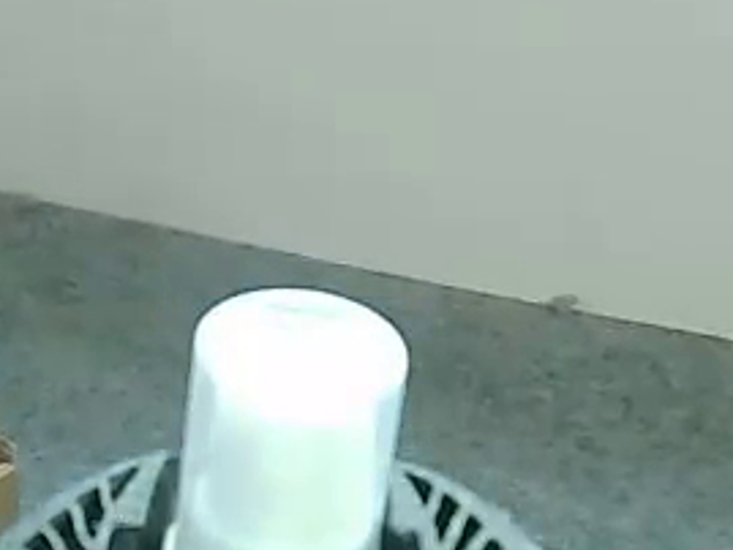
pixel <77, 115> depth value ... 57 cm
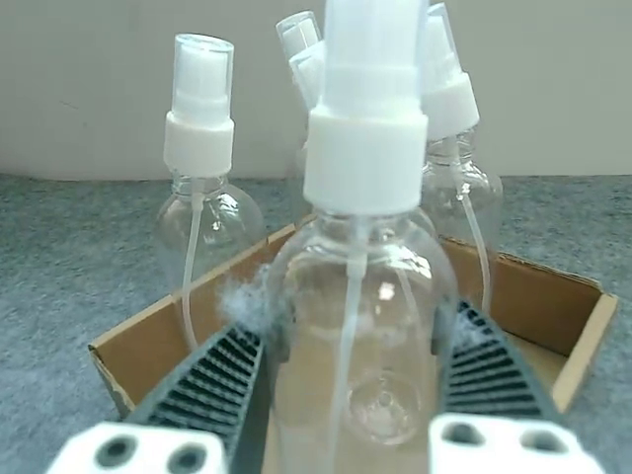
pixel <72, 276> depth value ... 30 cm
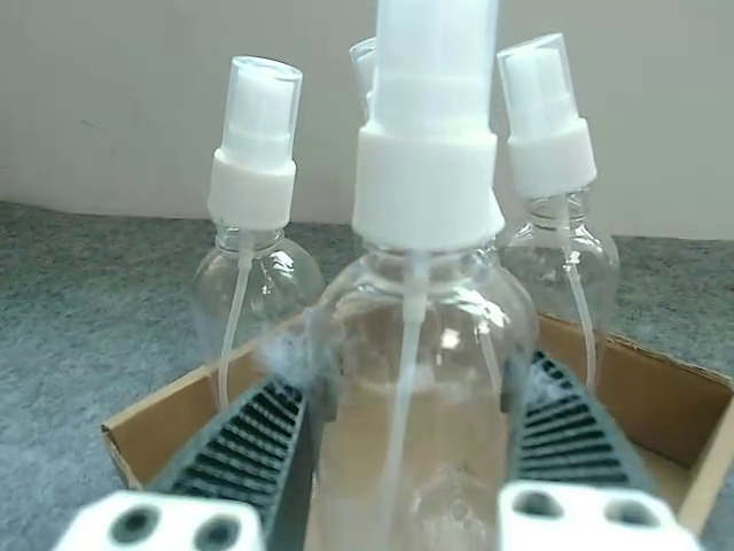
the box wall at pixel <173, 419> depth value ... 18 cm
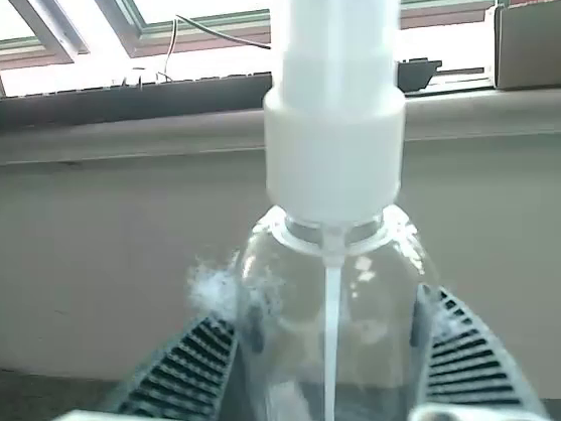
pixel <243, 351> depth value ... 9 cm
